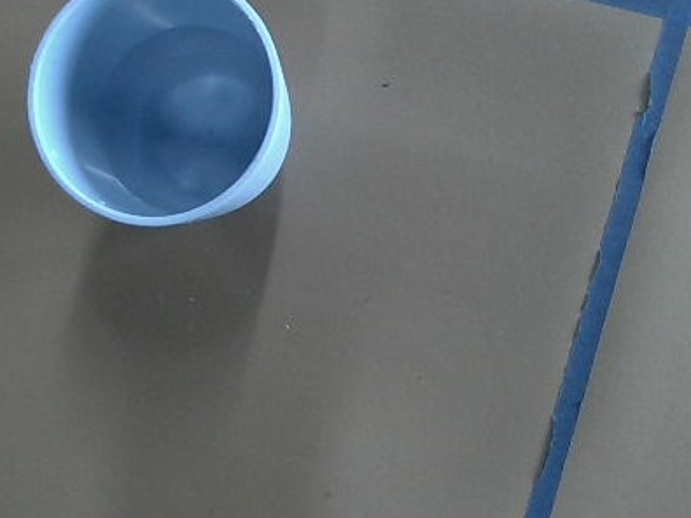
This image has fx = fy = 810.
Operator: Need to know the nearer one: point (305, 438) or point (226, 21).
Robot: It's point (226, 21).
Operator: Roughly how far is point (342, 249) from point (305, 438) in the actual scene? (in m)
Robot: About 0.082 meters.
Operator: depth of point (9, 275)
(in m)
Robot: About 0.350 meters from the camera.
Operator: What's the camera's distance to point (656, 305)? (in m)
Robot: Maybe 0.341 meters.
